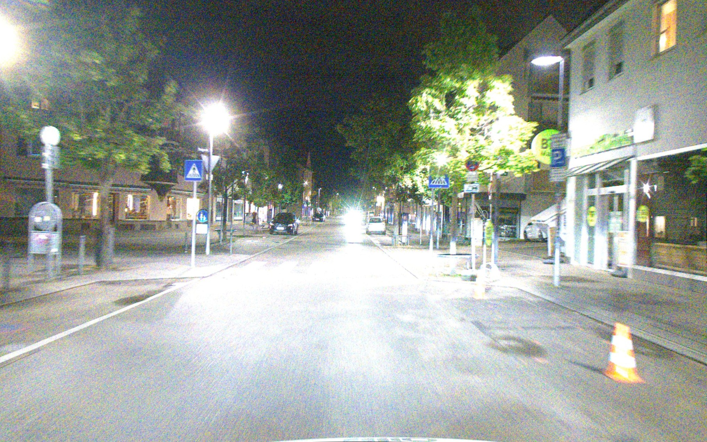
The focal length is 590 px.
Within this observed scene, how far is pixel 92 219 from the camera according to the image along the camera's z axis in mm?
41868

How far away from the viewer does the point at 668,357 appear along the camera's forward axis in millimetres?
6854

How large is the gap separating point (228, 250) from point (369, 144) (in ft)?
33.0

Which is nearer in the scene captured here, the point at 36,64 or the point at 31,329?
the point at 31,329

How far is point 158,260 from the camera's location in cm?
2047

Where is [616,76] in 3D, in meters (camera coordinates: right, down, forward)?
(7.33, -3.82, 16.91)

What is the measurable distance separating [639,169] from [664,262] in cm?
232

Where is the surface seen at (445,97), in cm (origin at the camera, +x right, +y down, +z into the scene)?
(234, -310, 1608)

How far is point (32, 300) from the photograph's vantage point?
1048 cm

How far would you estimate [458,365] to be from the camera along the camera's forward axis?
6.43 meters

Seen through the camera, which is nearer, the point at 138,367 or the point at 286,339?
the point at 138,367

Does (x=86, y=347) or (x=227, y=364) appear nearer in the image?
(x=227, y=364)

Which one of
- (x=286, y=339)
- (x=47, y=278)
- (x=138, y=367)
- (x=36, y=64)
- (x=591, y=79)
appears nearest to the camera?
(x=138, y=367)

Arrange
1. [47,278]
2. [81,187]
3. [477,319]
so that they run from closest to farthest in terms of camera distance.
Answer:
[477,319]
[47,278]
[81,187]

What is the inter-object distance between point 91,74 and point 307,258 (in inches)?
448

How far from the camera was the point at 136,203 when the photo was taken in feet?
165

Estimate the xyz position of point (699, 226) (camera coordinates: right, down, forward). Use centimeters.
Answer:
(1111, 29, 1941)

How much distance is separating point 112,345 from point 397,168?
24.7 m

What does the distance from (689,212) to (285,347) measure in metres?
17.3

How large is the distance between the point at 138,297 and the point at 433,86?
905 centimetres

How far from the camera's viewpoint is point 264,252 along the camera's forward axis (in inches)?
1032

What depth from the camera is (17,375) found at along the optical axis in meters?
5.80

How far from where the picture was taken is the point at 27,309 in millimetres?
9729
